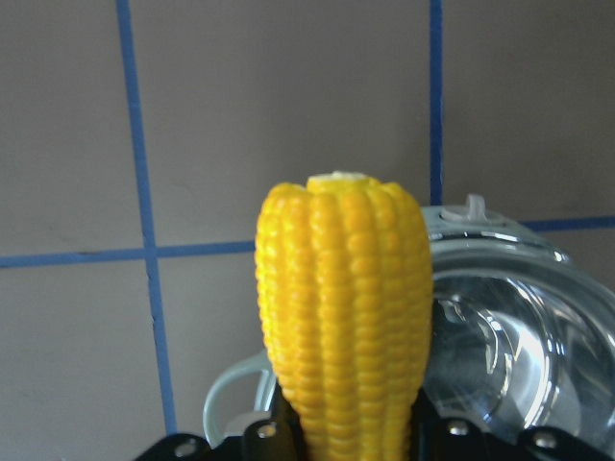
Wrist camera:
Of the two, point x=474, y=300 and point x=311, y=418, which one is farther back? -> Point x=474, y=300.
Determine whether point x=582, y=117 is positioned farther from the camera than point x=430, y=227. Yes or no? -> Yes.
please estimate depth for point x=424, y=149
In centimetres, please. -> About 36.4 cm.
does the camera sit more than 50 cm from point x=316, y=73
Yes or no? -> No.
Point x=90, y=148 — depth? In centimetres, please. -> About 36.0 cm.
